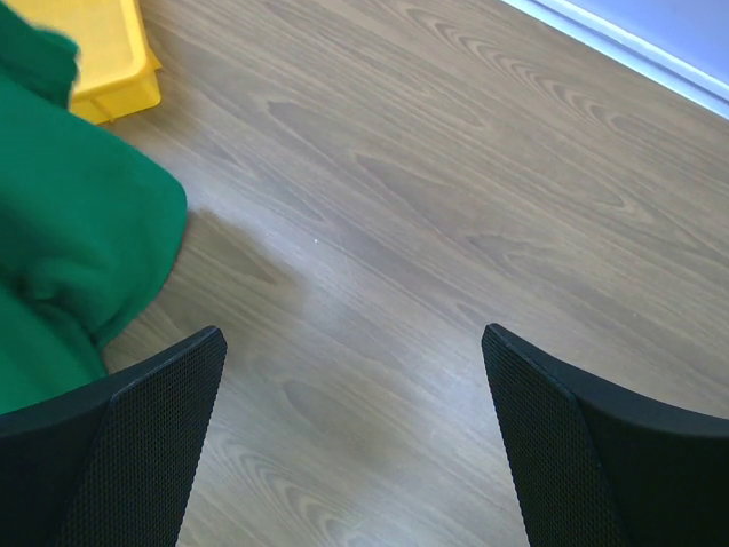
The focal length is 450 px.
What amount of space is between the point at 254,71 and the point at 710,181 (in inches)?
18.02

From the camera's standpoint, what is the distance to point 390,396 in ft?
1.263

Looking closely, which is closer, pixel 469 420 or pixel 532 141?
pixel 469 420

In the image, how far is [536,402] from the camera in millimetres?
103

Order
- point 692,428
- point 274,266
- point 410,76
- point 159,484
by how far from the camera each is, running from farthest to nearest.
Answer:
point 410,76 > point 274,266 > point 159,484 > point 692,428

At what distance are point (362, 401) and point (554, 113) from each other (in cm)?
33.1

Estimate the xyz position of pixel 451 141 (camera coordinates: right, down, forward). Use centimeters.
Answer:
(8.4, -12.8, 43.9)

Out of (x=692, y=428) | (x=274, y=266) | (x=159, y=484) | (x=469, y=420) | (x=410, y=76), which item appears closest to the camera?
(x=692, y=428)

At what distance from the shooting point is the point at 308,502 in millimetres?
368

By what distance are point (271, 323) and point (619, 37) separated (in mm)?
451

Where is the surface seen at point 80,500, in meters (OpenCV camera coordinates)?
(-0.049, 0.039, 0.077)

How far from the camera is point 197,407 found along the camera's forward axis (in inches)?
5.01

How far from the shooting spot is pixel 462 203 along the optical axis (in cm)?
42.3

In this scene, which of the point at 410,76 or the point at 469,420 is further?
the point at 410,76

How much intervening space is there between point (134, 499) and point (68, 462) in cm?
2.5

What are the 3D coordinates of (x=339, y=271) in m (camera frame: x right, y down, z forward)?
(-0.023, -0.002, 0.413)

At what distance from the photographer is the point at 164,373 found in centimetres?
10.8

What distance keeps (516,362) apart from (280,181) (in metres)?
0.359

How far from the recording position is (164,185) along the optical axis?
15.72 inches

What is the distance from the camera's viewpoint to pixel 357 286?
40.9cm

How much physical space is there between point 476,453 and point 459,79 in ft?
1.165

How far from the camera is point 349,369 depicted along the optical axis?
0.392 meters

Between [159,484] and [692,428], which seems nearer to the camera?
[692,428]
